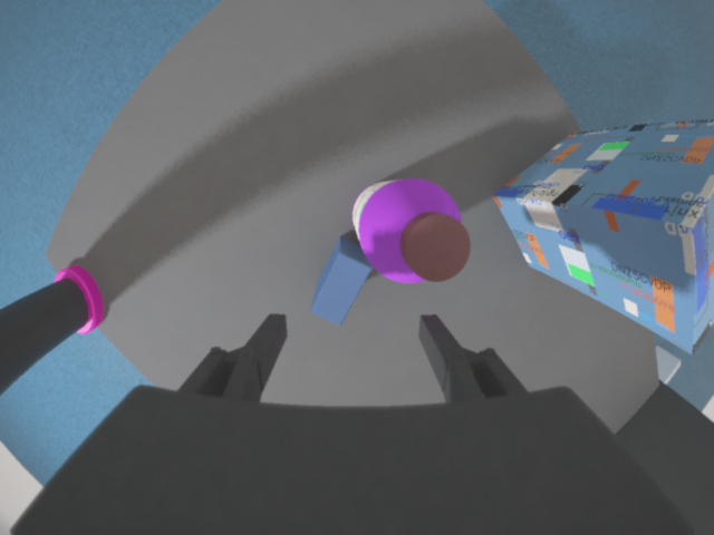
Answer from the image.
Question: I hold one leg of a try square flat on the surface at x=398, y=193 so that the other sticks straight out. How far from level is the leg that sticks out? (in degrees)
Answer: 30

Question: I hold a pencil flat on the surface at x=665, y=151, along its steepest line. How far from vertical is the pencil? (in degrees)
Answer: 0

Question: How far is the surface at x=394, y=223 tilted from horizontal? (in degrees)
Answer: 60

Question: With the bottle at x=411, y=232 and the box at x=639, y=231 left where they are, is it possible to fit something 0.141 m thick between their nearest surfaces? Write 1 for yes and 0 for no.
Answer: 0

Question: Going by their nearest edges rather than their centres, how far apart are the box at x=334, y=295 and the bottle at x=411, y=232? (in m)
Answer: 0.006

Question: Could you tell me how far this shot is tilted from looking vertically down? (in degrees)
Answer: 15

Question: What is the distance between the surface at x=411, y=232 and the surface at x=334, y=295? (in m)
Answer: 0.111

